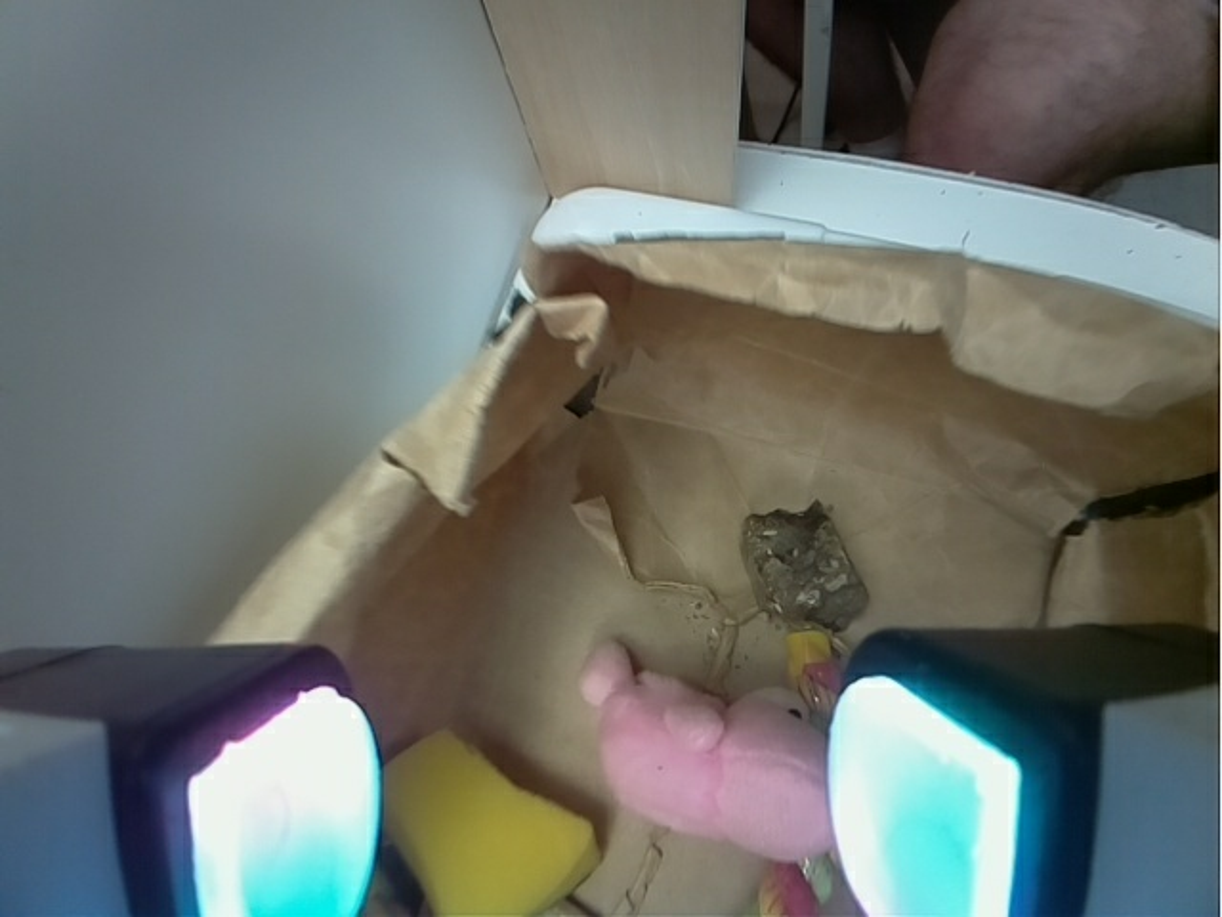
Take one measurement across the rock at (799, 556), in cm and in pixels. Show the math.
Physical size ≈ 3.4 cm
Edge pixels: (787, 513), (819, 623)
Size in the image = √((819 - 787)² + (623 - 513)²) = 115 px
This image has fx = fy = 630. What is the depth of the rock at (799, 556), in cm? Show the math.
Distance from the camera = focal length · physical size / size in the image = 630 · 3.4 / 115 = 18.6 cm
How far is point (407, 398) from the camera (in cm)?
21.4
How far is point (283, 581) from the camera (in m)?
0.109
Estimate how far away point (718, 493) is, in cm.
21.6
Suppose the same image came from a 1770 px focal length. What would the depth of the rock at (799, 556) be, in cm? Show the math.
Distance from the camera = focal length · physical size / size in the image = 1770 · 3.4 / 115 = 52.3 cm
